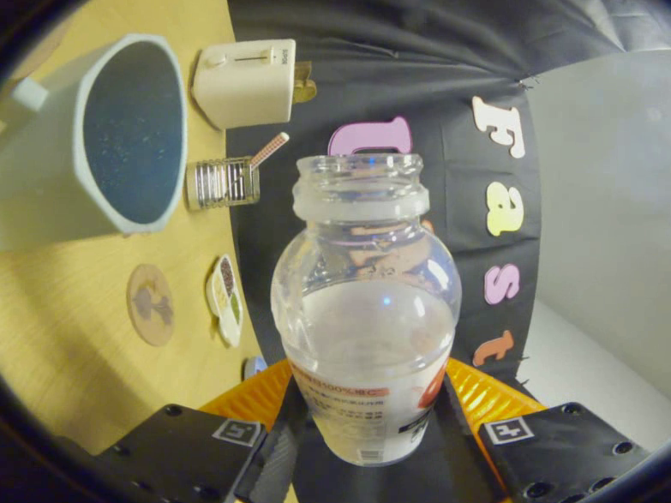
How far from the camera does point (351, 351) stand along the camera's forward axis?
7.8cm

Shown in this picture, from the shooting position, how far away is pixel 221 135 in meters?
0.555

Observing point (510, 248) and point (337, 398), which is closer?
point (337, 398)

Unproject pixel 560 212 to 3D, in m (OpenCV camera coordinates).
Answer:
(1.151, -0.234, 1.105)

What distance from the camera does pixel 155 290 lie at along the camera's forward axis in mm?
208

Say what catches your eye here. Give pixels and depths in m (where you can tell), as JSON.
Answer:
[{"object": "small wire basket", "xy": [223, 182]}, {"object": "small patterned dish", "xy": [226, 299], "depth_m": 0.404}, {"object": "round brown coaster", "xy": [150, 304], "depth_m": 0.192}, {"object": "cream box-shaped appliance", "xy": [248, 82], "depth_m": 0.313}, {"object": "large pale cup", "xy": [87, 145]}, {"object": "wooden table", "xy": [70, 338]}]

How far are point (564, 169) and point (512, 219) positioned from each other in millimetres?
468

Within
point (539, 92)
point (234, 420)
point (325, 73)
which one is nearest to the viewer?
point (234, 420)

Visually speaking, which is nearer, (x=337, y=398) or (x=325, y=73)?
(x=337, y=398)

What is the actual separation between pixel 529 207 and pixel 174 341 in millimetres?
1464

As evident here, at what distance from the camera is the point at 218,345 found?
1.146 ft

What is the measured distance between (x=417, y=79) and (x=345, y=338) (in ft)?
3.847

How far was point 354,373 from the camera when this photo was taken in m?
0.078

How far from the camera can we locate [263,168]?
2.570 feet

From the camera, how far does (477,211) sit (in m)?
1.021

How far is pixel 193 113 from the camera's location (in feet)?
1.146

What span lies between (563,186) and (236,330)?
1.539 metres

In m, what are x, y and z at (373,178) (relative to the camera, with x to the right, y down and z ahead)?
(0.010, -0.023, 0.076)
